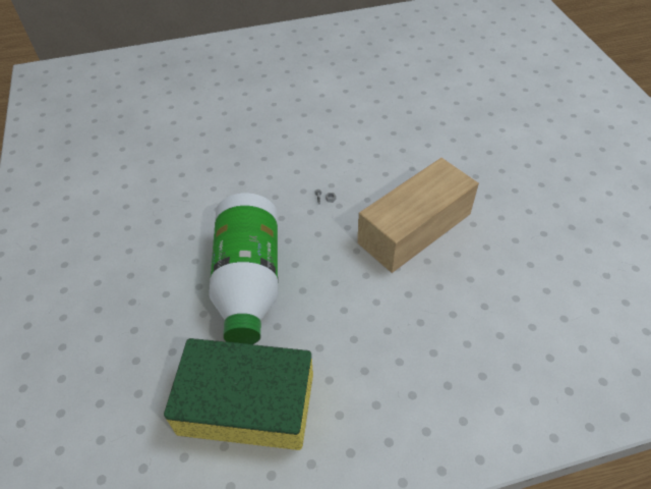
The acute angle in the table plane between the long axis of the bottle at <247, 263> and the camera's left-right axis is 87 deg.
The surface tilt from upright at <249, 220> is 76 deg.
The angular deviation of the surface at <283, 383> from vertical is 90 deg.
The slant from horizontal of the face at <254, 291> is 44 deg.
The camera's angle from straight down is 38 deg.
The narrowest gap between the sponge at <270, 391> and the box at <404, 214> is 12 cm.
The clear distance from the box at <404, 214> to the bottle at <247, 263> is 7 cm.
